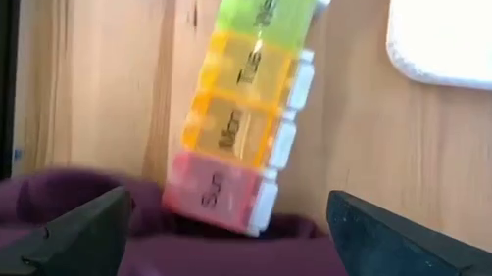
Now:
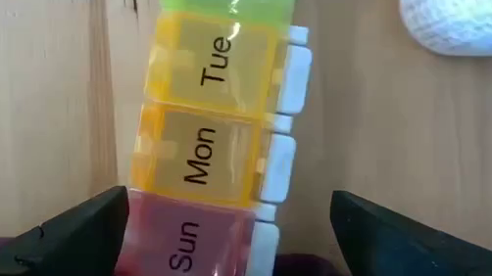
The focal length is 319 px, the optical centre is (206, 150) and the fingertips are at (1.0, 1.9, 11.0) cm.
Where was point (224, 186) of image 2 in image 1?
[244, 152]
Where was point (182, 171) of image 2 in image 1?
[218, 139]
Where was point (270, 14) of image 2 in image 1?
[289, 39]
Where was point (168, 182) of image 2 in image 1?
[207, 145]
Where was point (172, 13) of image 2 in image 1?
[223, 31]
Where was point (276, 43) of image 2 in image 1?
[291, 60]
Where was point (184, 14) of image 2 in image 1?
[230, 32]
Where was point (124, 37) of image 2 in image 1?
[185, 43]
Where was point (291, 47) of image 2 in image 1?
[300, 64]
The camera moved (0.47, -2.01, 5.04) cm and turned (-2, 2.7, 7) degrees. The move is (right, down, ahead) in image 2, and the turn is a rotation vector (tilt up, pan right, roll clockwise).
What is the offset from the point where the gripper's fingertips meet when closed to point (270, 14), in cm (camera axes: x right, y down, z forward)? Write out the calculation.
In image 1: (289, 39)
Lens distortion: small, but the parallax is too slight for a reliable depth
Estimated depth: about 10.2 cm
Right of the camera = (x - centre x) * depth / focal length = (270 - 206) * 10.2 / 319 = 2.0 cm
Down from the camera = (y - centre y) * depth / focal length = (14 - 150) * 10.2 / 319 = -4.3 cm
From the fingertips = (right, down, depth) - fingertips = (2.0, -4.3, 10.2) - (1.0, 1.9, 11.0) = (1.0, -6.2, -0.8) cm
Between the fingers? no
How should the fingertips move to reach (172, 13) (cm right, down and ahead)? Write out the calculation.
In image 1: (223, 31)
Lens distortion: small
Corrected for the turn = (223, 31) rotated by (2, -2.7, -7) degrees = (193, 18)
Disparity in x = 193 - 172 = 21 px
Pixels from centre = 193 - 206 = -13 px
Depth = (focal length * move right - pixels from centre * move ahead) / disparity = (319 * 0.47 - (-13) * 5.04) / 21 = (149.93 - (-65.52)) / 21 = 215.45 / 21 = 10.3 cm
Right of the camera = (x - centre x) * depth / focal length = (172 - 206) * 10.3 / 319 = -1.1 cm
Down from the camera = (y - centre y) * depth / focal length = (13 - 150) * 10.3 / 319 = -4.4 cm
From the fingertips = (right, down, depth) - fingertips = (-1.1, -4.4, 10.3) - (1.0, 1.9, 11.0) = (-2.1, -6.3, -0.7) cm
Between the fingers? no
